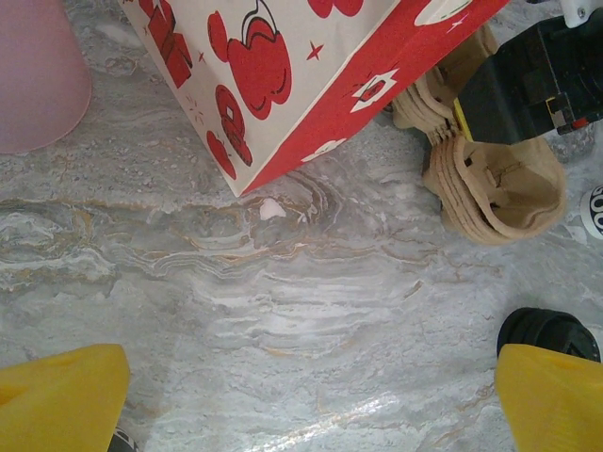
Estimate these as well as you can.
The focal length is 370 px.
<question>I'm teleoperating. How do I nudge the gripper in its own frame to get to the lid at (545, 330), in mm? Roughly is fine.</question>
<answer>Right 214 mm, down 156 mm, forward 193 mm.</answer>
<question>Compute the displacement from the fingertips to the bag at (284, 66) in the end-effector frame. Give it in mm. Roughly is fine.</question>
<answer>Left 12 mm, up 66 mm, forward 100 mm.</answer>
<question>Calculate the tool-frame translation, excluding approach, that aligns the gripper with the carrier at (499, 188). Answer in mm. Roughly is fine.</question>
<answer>Right 180 mm, down 47 mm.</answer>
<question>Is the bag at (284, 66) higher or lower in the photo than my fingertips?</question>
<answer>Higher.</answer>
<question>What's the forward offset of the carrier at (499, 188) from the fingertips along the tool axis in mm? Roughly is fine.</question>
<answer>About 265 mm.</answer>
